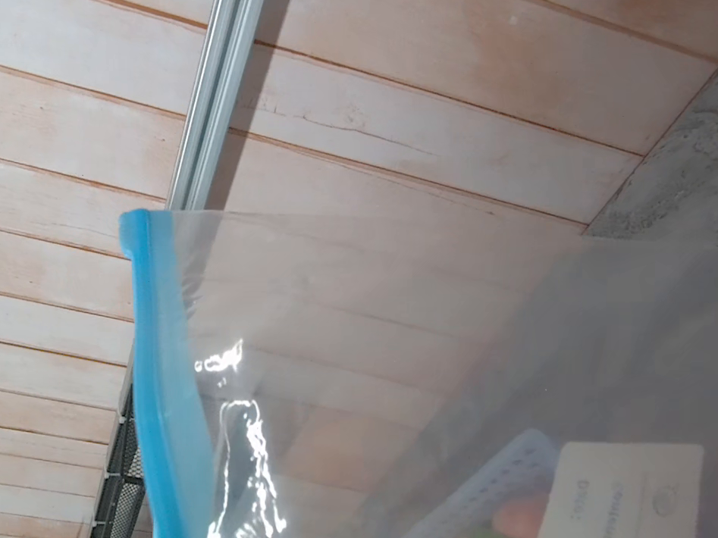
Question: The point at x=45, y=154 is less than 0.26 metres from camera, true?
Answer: No.

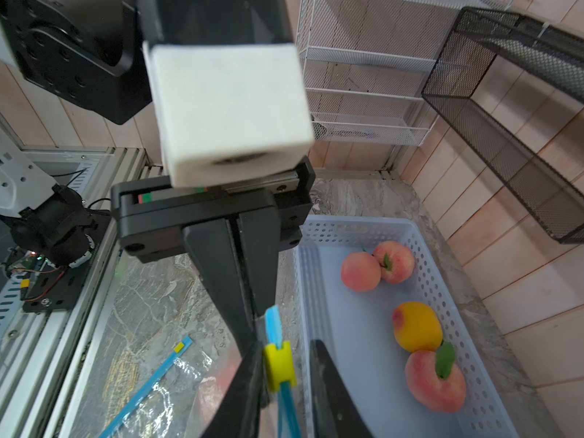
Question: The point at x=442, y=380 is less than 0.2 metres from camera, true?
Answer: No.

